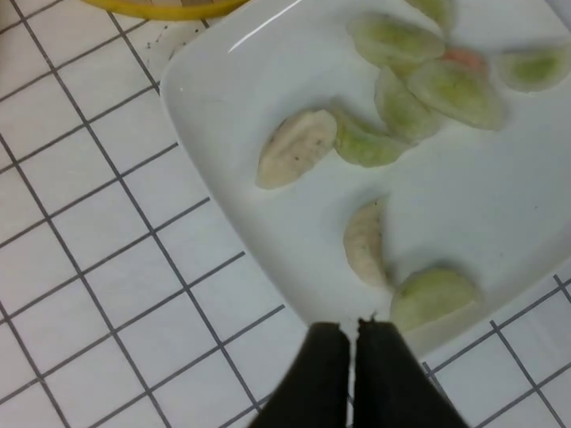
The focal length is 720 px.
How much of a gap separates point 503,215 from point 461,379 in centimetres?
9.8

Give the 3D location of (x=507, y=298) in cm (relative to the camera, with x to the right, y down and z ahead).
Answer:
(12.7, 4.8, 40.3)

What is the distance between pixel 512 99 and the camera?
42.7 centimetres

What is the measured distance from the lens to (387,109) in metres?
0.415

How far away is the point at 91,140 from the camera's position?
1.460 ft

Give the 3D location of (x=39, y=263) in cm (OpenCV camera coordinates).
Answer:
(-14.3, 2.9, 43.4)

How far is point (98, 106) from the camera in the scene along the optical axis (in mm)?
449

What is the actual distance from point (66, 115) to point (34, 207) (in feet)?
0.193

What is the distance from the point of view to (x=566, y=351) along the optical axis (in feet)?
1.350

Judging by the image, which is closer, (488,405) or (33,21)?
(488,405)

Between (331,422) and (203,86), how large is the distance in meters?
0.367

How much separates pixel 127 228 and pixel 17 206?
0.216ft

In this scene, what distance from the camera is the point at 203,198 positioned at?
1.433 feet

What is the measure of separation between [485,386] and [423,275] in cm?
7.3

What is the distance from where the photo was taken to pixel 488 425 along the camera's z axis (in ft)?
1.316

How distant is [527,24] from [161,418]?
321 millimetres

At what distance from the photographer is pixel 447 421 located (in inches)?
3.28

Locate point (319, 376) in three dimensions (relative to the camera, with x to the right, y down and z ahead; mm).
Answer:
(5, 21, 95)

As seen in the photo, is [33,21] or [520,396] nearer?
[520,396]

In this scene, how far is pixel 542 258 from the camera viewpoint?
0.410 m
